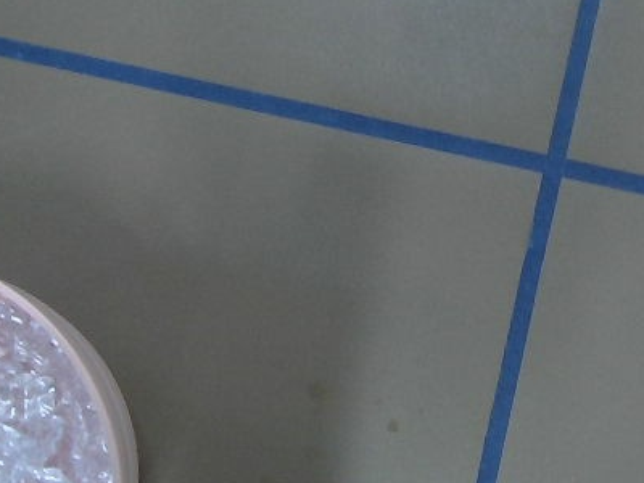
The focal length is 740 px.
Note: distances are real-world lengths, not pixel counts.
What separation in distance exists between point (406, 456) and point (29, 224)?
0.232m

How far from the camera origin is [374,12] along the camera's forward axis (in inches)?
15.62

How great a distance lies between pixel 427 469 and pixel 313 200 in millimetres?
151

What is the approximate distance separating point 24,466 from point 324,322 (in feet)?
0.509

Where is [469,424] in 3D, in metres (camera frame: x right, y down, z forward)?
(0.075, 0.094, 0.374)

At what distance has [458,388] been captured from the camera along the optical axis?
376mm

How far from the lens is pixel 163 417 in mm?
393

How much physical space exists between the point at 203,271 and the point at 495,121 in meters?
0.171

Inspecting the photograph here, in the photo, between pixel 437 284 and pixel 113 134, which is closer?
pixel 437 284

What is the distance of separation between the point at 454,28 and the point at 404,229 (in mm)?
110

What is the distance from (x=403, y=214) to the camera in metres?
0.387

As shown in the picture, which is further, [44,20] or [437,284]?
[44,20]

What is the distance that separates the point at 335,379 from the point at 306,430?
3.0 centimetres

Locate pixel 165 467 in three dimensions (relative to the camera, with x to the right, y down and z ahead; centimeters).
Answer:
(-8.1, 11.7, 39.1)

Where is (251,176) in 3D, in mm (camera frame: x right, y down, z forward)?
(-36, -34, 398)

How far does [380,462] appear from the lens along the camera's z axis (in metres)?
0.378

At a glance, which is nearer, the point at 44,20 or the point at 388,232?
the point at 388,232

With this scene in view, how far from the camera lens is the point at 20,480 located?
1.171 ft

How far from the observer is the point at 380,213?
0.388 metres

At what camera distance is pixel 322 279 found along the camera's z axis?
389mm

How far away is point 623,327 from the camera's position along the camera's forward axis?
36.9 centimetres
